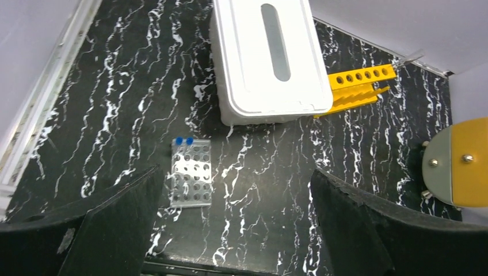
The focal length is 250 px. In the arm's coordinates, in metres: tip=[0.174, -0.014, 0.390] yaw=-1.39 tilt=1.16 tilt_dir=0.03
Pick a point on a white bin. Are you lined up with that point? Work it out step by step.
White bin: pixel (273, 86)
Going straight down, the gripper lands at: (175, 195)
Error right in the picture ~ 0.146 m
Error up in the picture ~ 0.188 m
Picture right, in the arm's axes = (cos(yaw), sin(yaw)) = (cos(-1.39), sin(-1.39)) = (0.180, -0.984)
Picture up, in the arm's axes = (-sin(yaw), cos(yaw)) = (0.984, 0.180)
Move = error right * picture right + error up * picture up = 0.146 * (0.180, -0.984) + 0.188 * (0.984, 0.180) = (0.211, -0.110) m
Target = tip + move = (0.174, -0.014) + (0.211, -0.110) = (0.385, -0.124) m
Length of the move = sqrt(0.211**2 + (-0.110)**2) = 0.238 m
Lined up (within 0.02 m)? 0.238 >= 0.02, so no
